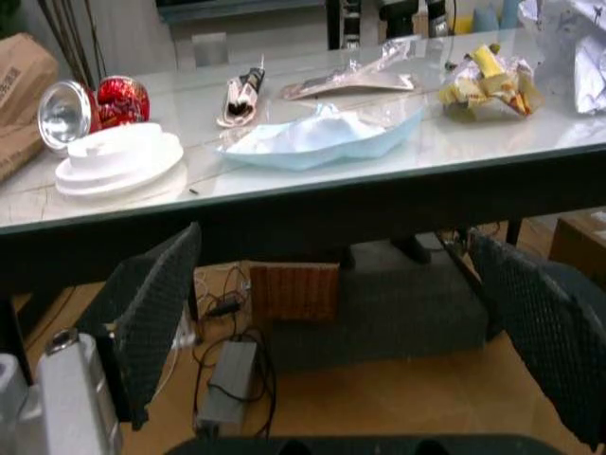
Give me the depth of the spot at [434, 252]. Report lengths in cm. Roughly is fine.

That's 136 centimeters.

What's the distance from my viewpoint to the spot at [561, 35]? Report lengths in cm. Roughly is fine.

Its depth is about 30 centimeters.

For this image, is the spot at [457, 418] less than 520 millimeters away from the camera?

no

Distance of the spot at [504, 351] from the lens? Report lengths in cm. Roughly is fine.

Looks like 110 centimeters.

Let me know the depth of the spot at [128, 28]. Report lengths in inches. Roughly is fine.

Close to 91 inches.

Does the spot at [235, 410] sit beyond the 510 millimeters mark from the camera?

yes

